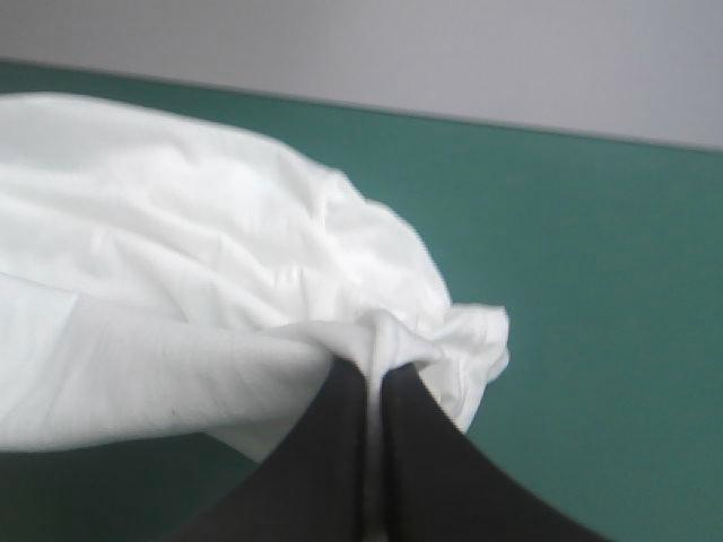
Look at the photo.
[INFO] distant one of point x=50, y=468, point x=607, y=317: point x=607, y=317
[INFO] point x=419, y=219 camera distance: 34.9 cm
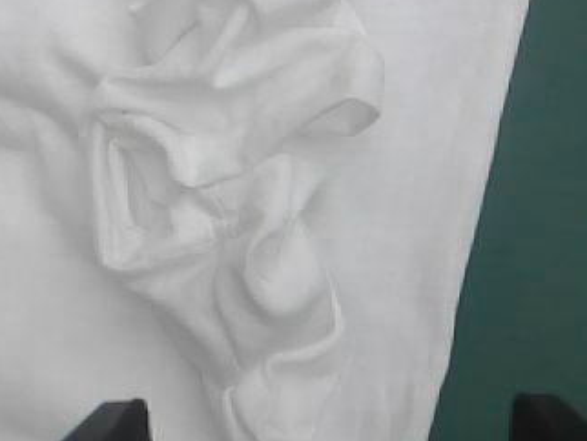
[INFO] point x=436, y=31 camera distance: 27.8 cm
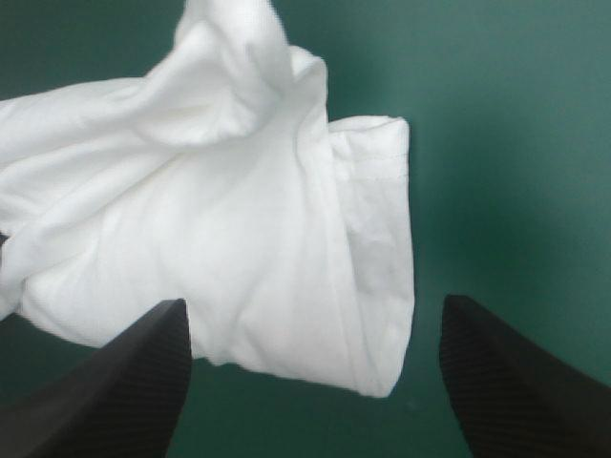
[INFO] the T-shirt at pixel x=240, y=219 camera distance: 18.8 cm
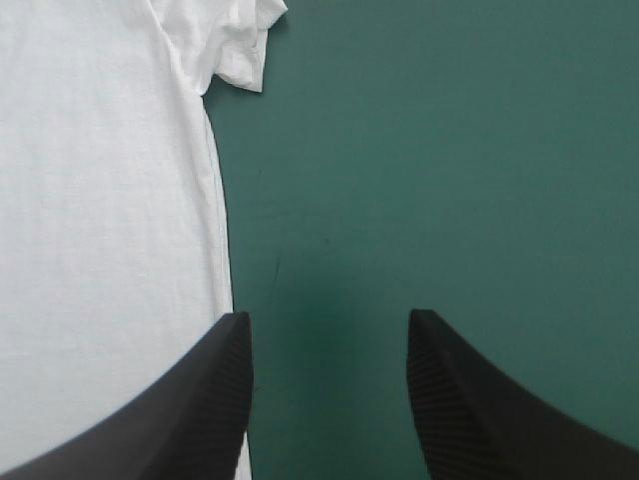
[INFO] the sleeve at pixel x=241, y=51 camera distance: 34.7 cm
